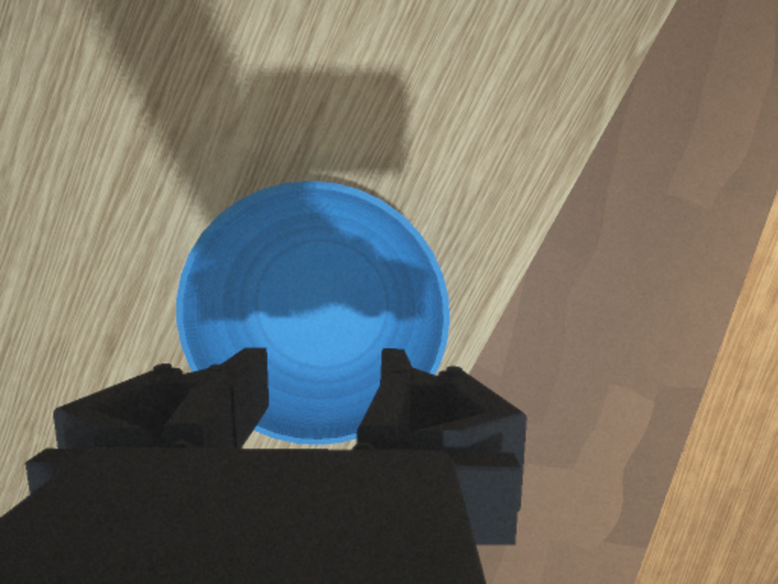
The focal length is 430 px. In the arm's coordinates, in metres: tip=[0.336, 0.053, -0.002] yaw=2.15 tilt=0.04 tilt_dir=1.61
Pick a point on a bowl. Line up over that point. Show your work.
Bowl: at (313, 301)
Spot straight below the gripper: (342, 315)
Offset right in the picture ≈ -0.015 m
Offset up in the picture ≈ 0.008 m
Picture right, in the arm's axes = (cos(yaw), sin(yaw)) = (cos(2.15), sin(2.15)) = (-0.547, 0.837)
Picture up, in the arm's axes = (-sin(yaw), cos(yaw)) = (-0.837, -0.547)
Move = offset right × picture right + offset up × picture up = -0.015 × (-0.547, 0.837) + 0.008 × (-0.837, -0.547) = (0.002, -0.017) m
New position = tip + move = (0.336, 0.053) + (0.002, -0.017) = (0.338, 0.036) m
Length of the move = √(0.002² + (-0.017)²) = 0.017 m
Lined up before moving (within 0.02 m)? 0.017 < 0.02, so yes
